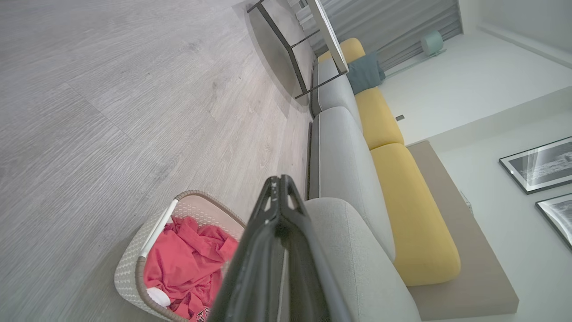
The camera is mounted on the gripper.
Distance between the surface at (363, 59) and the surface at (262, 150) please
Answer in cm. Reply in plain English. Going straight from the surface at (363, 59) to the surface at (262, 150) covers 254.1 centimeters.
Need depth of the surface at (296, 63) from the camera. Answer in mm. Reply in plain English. The camera is separated from the surface at (296, 63) by 1881 millimeters.
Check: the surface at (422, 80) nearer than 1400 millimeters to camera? Nope.
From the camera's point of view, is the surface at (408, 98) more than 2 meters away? Yep.
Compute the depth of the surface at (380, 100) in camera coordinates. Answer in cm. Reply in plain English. Seen from the camera, the surface at (380, 100) lies at a depth of 275.4 centimeters.
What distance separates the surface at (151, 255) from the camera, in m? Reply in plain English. In camera coordinates, the surface at (151, 255) has a depth of 0.415 meters.
